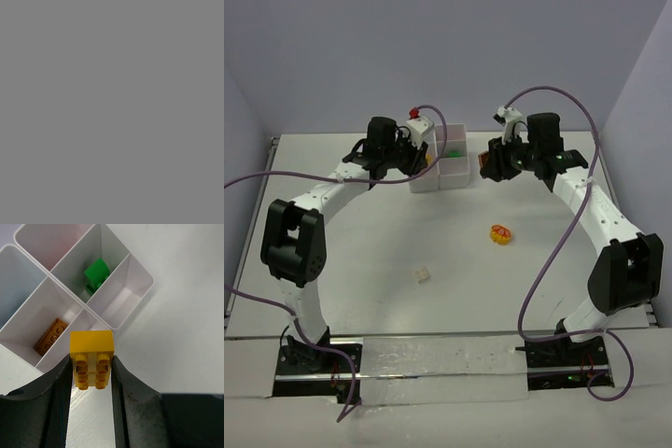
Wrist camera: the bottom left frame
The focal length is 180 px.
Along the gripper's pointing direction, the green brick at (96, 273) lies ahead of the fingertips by 0.150 m.
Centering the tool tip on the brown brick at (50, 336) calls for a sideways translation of 0.077 m to the left.
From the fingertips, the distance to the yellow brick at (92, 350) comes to 0.021 m.
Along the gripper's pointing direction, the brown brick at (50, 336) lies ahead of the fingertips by 0.109 m.
